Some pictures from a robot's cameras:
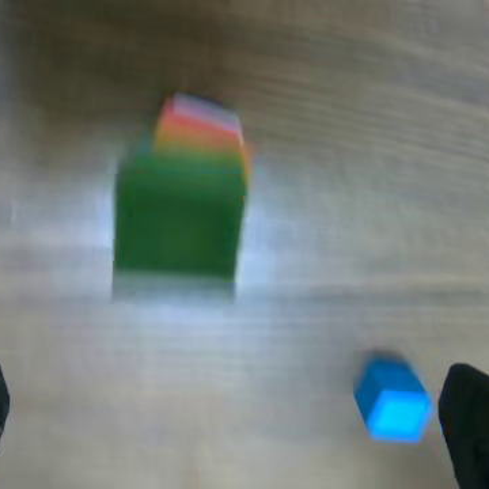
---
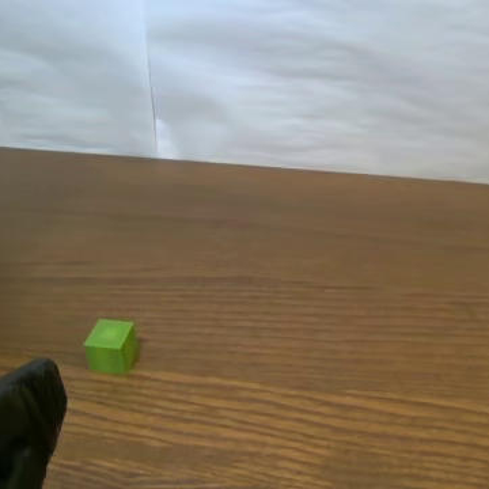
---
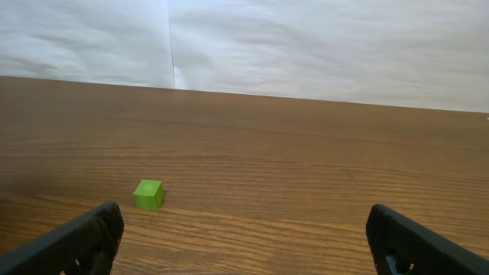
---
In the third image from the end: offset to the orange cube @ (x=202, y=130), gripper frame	left: 0.8 centimeters, up: 4.0 centimeters, forward: 7.1 centimeters
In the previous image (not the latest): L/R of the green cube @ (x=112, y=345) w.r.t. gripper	left
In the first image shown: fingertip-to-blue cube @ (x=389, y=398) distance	15.0 centimeters
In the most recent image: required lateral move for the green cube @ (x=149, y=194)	left
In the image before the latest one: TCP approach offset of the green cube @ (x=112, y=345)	15.9 centimeters
